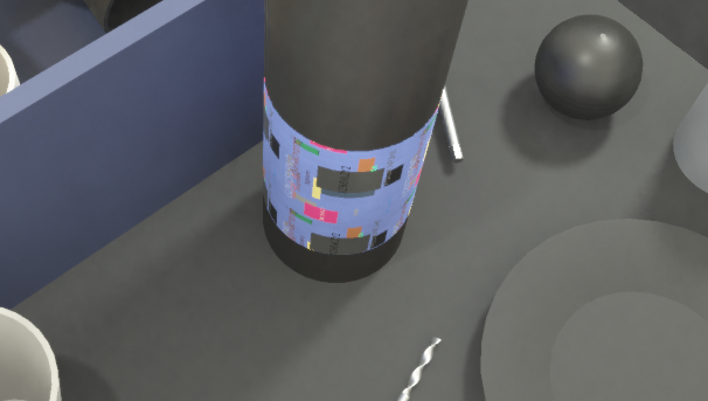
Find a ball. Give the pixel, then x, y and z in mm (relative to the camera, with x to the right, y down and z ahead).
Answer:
[588, 67], at (142, -81, 647)

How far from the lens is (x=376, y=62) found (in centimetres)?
43.3

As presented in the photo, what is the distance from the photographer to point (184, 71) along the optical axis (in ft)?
1.79

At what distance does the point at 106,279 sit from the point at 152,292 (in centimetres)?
2.8

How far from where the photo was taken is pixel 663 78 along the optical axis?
2.367 feet

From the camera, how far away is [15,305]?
609 millimetres

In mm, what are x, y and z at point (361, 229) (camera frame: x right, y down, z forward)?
(4, 16, 572)

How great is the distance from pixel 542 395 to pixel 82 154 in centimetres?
28.7

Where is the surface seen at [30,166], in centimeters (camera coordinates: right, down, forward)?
(-15.9, -1.7, 51.3)

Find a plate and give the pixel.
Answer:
(643, 355)

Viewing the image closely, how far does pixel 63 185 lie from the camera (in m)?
0.55

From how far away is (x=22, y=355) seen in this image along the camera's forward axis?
53.0 centimetres

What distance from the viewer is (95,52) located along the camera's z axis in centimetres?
49.2

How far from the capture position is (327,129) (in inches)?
18.98
